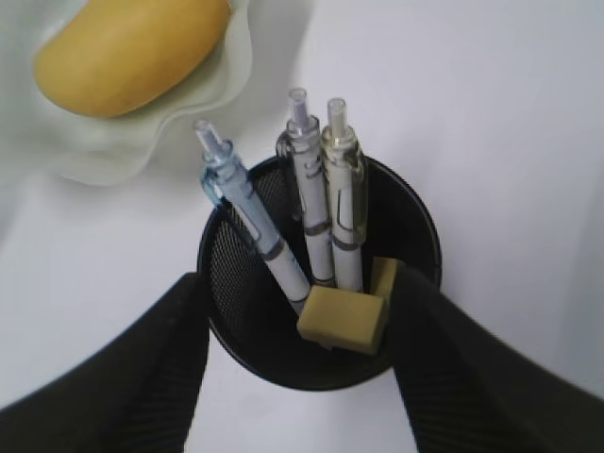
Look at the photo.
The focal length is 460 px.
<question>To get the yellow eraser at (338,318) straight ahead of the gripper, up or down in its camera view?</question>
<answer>In the picture, down.</answer>
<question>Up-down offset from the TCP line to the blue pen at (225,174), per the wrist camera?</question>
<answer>A correction of 2.4 cm up.</answer>
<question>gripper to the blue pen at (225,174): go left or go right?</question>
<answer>My answer: left.</answer>
